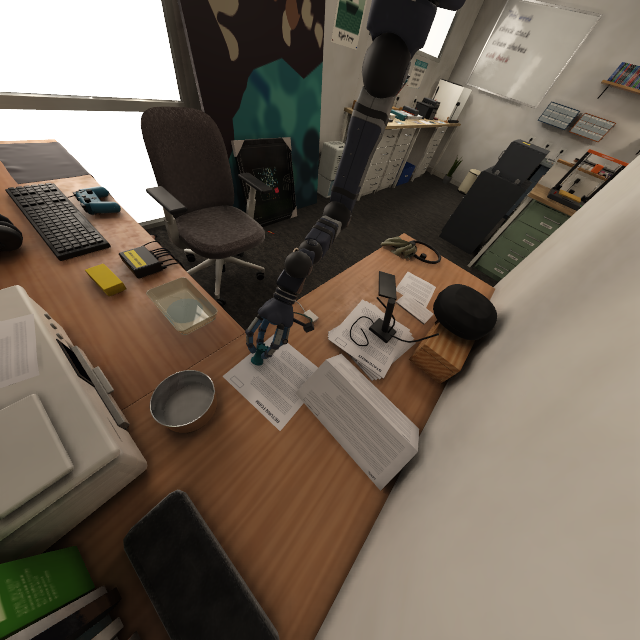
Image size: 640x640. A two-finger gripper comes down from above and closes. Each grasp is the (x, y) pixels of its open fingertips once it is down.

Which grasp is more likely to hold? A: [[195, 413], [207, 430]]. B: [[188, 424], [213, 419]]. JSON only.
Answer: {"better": "A", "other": "finger_hits_object"}

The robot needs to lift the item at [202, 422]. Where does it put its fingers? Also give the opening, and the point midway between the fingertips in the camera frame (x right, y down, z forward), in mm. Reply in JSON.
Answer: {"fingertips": [[189, 414], [206, 432]], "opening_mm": 55, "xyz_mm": [-266, 226, 498]}

